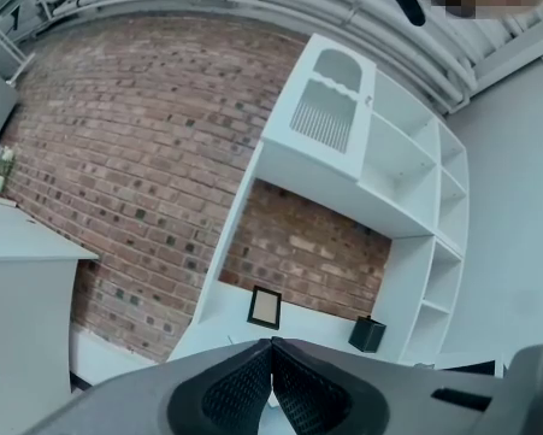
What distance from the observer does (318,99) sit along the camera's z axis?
52.9cm

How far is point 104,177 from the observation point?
0.648 metres

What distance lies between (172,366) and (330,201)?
0.695 meters

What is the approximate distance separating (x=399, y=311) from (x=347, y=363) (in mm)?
723

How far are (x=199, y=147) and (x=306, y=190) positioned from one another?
492mm

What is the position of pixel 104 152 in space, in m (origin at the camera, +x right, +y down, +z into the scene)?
(-0.776, -0.340, 0.667)

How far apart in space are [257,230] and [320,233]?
10.96 inches

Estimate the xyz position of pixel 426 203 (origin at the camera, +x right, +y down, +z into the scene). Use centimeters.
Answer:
(62.9, -8.0, 62.6)

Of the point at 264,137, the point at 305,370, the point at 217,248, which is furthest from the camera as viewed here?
the point at 264,137

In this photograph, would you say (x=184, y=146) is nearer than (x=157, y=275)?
No

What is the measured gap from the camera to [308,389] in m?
0.059

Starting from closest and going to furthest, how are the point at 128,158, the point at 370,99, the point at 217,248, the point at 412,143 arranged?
the point at 217,248 < the point at 370,99 < the point at 412,143 < the point at 128,158

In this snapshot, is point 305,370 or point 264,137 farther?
point 264,137

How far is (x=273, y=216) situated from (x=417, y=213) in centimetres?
60.5

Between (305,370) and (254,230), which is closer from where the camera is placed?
(305,370)

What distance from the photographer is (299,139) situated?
1.568ft

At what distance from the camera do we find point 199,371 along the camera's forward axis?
0.187 ft

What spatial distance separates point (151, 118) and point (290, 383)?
3.440 feet

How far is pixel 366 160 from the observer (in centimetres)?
81.7

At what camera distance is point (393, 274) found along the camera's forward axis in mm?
676

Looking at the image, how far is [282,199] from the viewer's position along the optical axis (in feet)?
2.540

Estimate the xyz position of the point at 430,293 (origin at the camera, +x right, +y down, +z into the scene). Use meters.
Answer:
(0.766, 0.330, 0.664)

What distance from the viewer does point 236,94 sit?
0.835m
